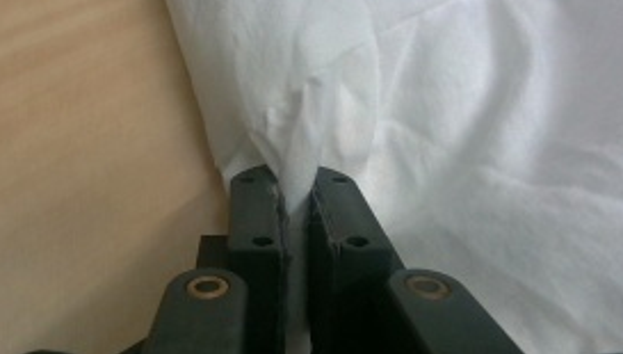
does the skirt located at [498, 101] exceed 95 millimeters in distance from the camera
yes

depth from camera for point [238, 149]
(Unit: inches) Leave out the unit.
4.1

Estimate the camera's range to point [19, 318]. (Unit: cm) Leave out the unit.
9.1

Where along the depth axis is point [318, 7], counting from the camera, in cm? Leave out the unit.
12.9

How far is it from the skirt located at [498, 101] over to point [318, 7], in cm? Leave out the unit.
5.2

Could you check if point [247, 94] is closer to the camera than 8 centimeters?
no

